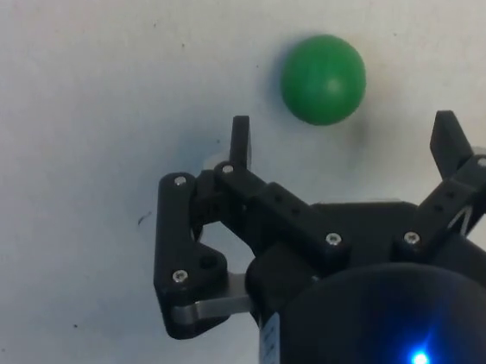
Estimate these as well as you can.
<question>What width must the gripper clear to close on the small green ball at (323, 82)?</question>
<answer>Best guess: 1.6 inches.</answer>
